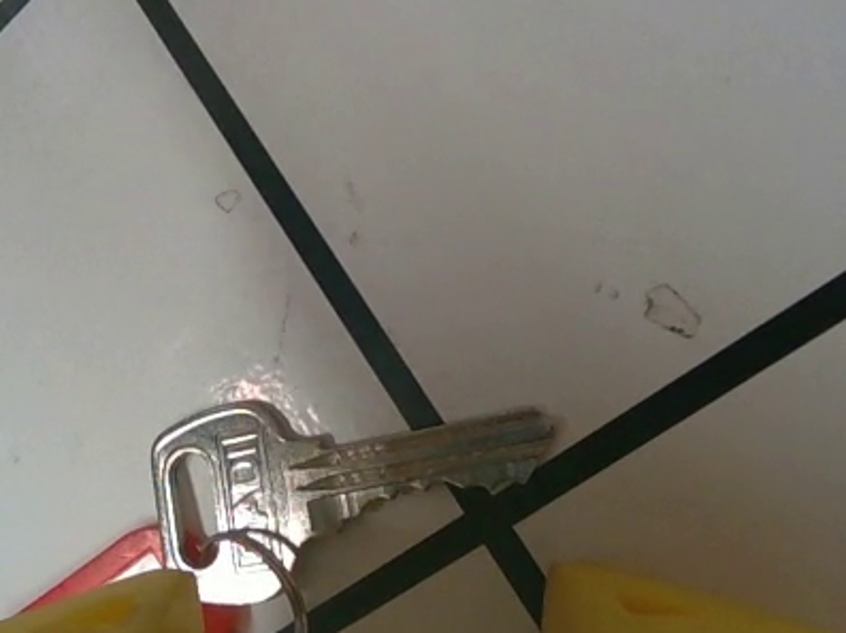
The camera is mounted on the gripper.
Question: Suppose the red tag located at column 137, row 544 was accidentally set down in the key located at column 284, row 482's spot. To return it, should it go left or right in this view?
Answer: left

Question: Splitting the image down the middle, would the right piece hold less or more of the key located at column 284, row 482 than the left piece?
Answer: less

